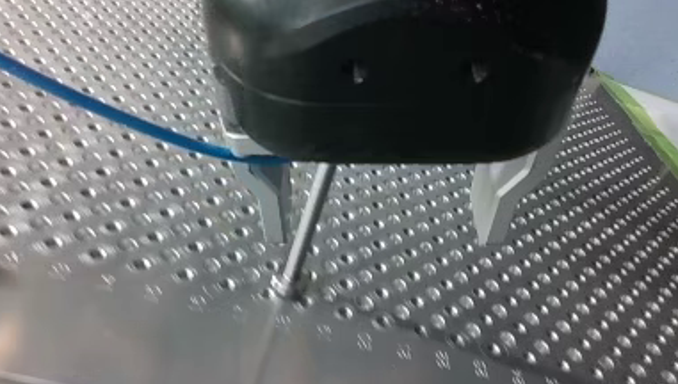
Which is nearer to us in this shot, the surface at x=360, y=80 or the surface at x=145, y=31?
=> It looks like the surface at x=360, y=80 is nearer.
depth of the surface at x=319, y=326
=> It's roughly 10.2 inches from the lens.
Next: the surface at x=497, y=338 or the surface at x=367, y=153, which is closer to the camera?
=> The surface at x=367, y=153 is closest.
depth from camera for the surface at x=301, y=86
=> 3.2 inches.
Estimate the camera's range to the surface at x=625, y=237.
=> 16.8 inches.
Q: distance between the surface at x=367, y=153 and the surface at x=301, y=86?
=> Best guess: 0.7 inches.
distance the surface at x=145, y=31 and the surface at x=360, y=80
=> Somewhere around 17.1 inches.
